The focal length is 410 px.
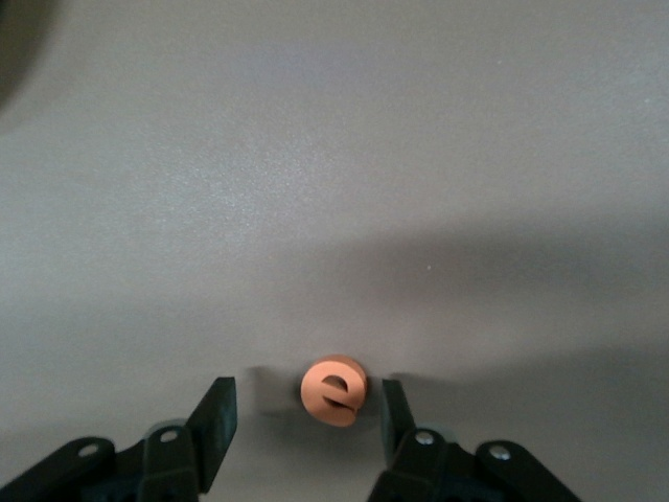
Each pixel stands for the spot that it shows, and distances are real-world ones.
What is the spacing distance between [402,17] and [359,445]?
0.556 ft

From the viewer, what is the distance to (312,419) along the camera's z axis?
0.168m

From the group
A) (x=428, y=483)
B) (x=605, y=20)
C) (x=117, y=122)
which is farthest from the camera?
(x=117, y=122)

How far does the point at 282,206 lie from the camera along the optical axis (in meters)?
0.163

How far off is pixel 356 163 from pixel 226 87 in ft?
0.202

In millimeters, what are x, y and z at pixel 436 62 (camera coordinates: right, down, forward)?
(37, -72, 151)

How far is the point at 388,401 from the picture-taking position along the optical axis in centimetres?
13.7

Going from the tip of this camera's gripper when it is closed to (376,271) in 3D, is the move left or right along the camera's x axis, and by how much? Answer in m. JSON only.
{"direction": "right", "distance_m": 0.026}

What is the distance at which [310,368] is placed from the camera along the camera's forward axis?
15.8cm

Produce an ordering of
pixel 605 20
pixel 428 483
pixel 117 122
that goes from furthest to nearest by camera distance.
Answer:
1. pixel 117 122
2. pixel 605 20
3. pixel 428 483

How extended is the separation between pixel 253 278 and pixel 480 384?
9.9 centimetres

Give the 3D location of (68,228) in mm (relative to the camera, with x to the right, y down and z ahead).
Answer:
(-118, -11, 176)

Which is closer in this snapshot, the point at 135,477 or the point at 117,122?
the point at 135,477

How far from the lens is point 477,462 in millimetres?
106

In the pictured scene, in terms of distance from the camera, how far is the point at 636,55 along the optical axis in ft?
0.466

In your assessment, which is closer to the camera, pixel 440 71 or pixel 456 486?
pixel 456 486

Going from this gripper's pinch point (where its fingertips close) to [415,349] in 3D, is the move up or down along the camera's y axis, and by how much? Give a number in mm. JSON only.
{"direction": "up", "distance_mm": 21}

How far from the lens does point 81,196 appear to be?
0.174 m

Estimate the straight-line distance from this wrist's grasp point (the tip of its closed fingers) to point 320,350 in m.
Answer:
0.020

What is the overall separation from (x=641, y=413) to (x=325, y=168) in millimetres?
151

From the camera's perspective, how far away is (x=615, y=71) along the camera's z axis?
143 mm

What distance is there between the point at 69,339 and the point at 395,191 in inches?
6.21

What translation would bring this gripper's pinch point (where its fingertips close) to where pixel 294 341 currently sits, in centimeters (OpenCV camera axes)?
(-0.7, -2.3, 0.2)

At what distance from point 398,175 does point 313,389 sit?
0.294 ft

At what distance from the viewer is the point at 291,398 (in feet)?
0.552

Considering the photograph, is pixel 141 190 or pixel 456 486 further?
pixel 141 190

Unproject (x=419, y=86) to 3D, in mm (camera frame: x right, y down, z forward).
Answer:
(31, -63, 152)
